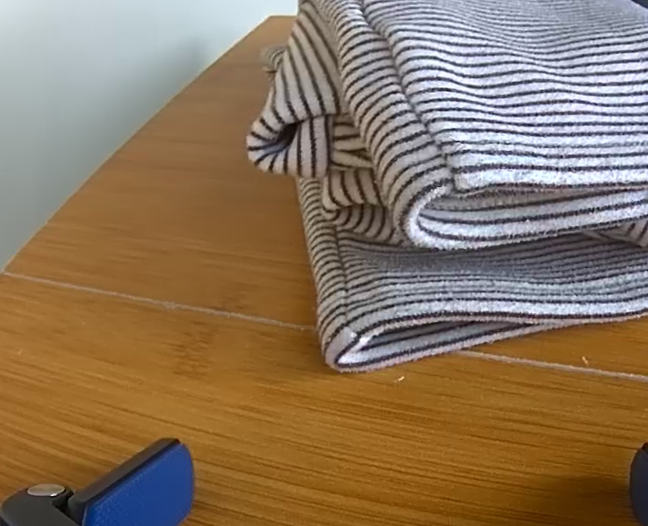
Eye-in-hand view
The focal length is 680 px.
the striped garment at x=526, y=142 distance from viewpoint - 0.16m.
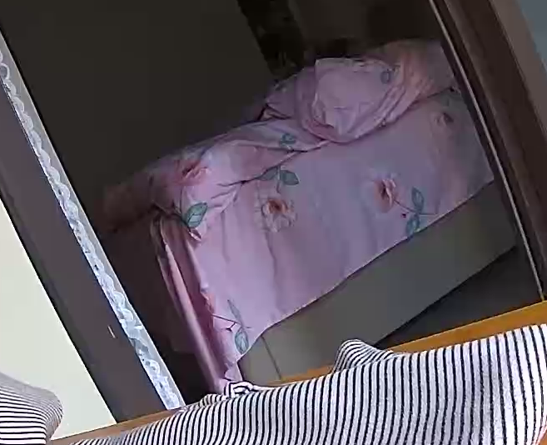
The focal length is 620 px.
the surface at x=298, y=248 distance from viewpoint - 1.42m.
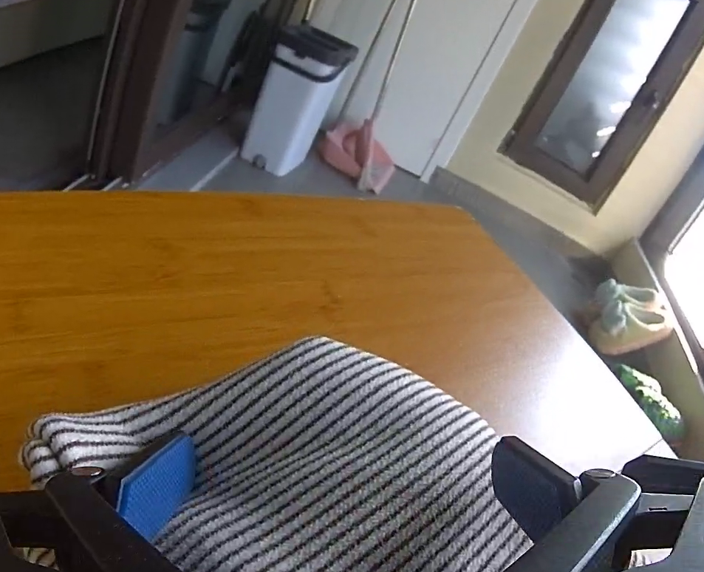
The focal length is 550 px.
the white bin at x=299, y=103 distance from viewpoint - 1.39m.
